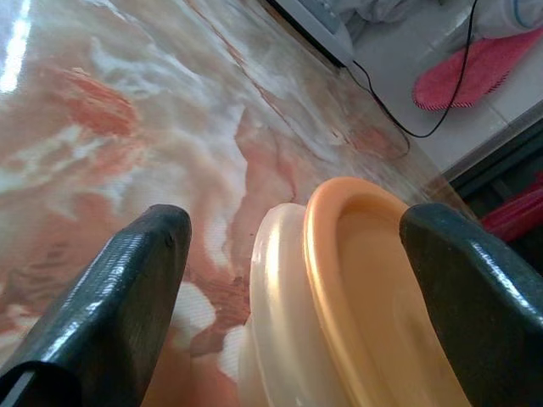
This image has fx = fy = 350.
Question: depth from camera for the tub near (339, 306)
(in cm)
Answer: 8.4cm

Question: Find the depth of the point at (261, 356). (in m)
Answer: 0.088m

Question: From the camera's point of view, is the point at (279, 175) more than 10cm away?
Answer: Yep

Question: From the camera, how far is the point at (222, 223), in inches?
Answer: 6.6in

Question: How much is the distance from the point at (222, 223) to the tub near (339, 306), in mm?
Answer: 96mm

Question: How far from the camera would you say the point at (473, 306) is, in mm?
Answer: 70mm

